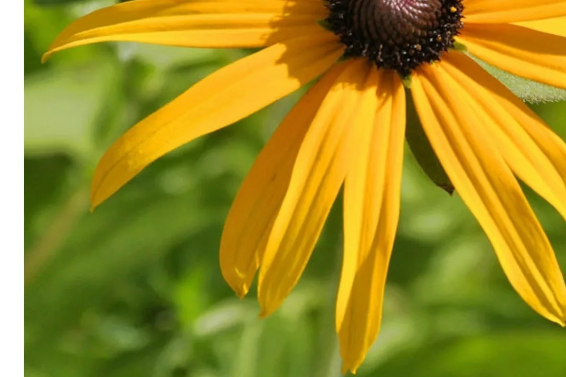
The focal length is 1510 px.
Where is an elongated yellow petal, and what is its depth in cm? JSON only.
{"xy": [369, 221], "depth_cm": 16.8}
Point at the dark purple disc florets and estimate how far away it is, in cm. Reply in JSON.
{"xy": [394, 6], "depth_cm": 17.3}
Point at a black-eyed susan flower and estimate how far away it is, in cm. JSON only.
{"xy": [405, 44], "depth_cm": 17.5}
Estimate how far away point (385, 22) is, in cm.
17.3
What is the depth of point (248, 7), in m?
0.176
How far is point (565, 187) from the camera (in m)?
0.172
